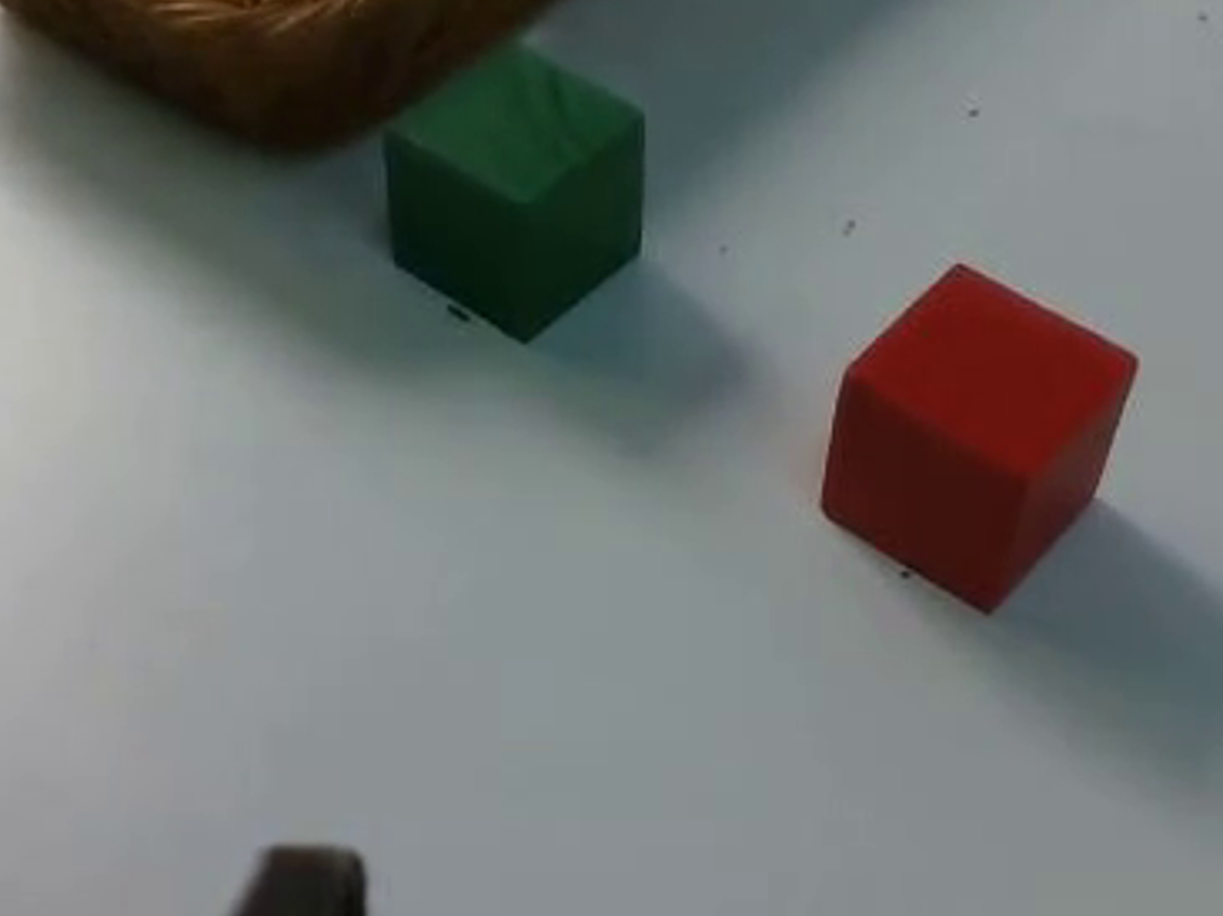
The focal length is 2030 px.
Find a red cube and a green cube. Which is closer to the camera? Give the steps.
Red cube: pixel (977, 409), depth ≈ 46.1 cm
Green cube: pixel (519, 175), depth ≈ 51.8 cm
Compare the depths: 46.1 < 51.8
Answer: red cube
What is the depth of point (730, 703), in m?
0.471
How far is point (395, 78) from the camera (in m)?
0.603
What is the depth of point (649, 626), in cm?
48.7
